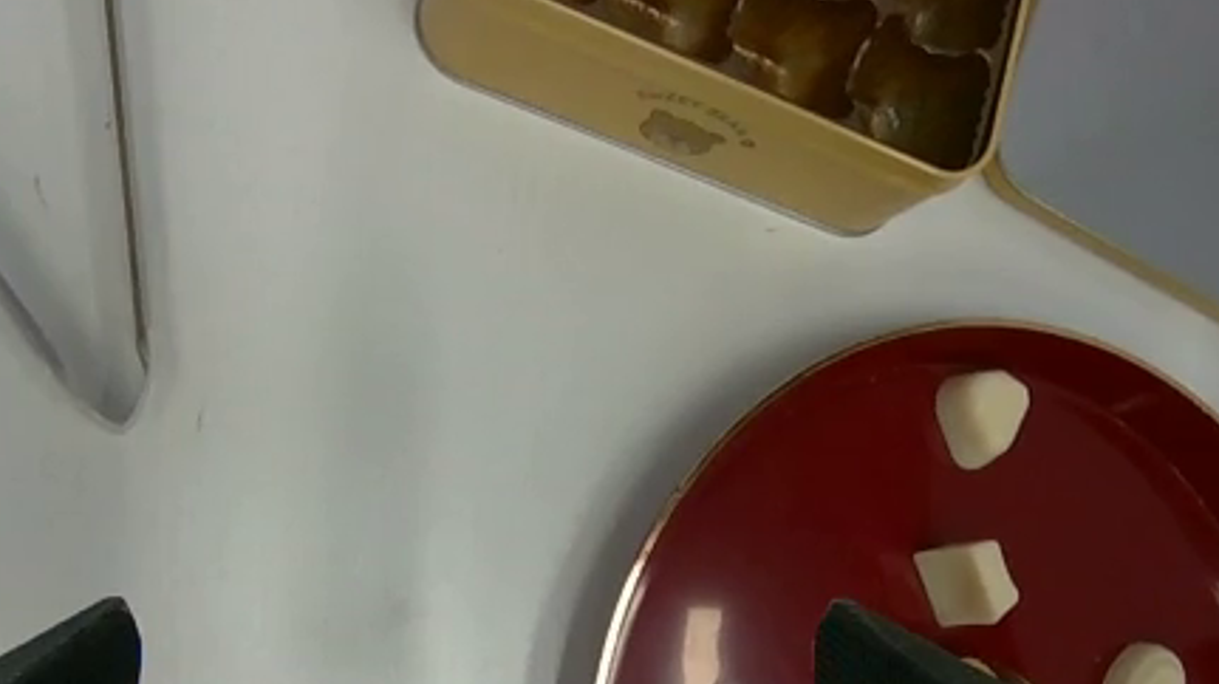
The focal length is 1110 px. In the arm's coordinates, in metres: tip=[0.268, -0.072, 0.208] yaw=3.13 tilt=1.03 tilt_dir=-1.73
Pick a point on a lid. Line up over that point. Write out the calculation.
Lid: at (1206, 122)
Spot straight below the gripper: (324, 644)
Error right in the image ≈ 0.345 m
Error up in the image ≈ 0.208 m
Image right, in the arm's axes = (cos(yaw), sin(yaw)) = (cos(3.13), sin(3.13)) = (-1.000, 0.012)
Image up, in the arm's axes = (-sin(yaw), cos(yaw)) = (-0.012, -1.000)
Move = error right × image right + error up × image up = 0.345 × (-1.000, 0.012) + 0.208 × (-0.012, -1.000) = (-0.347, -0.204) m
Goal = tip + move = (0.268, -0.072) + (-0.347, -0.204) = (-0.079, -0.276) m
Distance to move = √((-0.347)² + (-0.204)²) = 0.403 m
Already lined up (within 0.02 m)? 0.403 ≥ 0.02, so no
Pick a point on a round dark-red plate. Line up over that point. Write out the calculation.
Round dark-red plate: at (1141, 527)
Spot straight below the gripper: (324, 644)
Error right in the image ≈ 0.300 m
Error up in the image ≈ 0.043 m
Image right, in the arm's axes = (cos(yaw), sin(yaw)) = (cos(3.13), sin(3.13)) = (-1.000, 0.012)
Image up, in the arm's axes = (-sin(yaw), cos(yaw)) = (-0.012, -1.000)
Move = error right × image right + error up × image up = 0.300 × (-1.000, 0.012) + 0.043 × (-0.012, -1.000) = (-0.301, -0.039) m
Goal = tip + move = (0.268, -0.072) + (-0.301, -0.039) = (-0.033, -0.111) m
Distance to move = √((-0.301)² + (-0.039)²) = 0.304 m
Already lined up (within 0.02 m)? 0.304 ≥ 0.02, so no
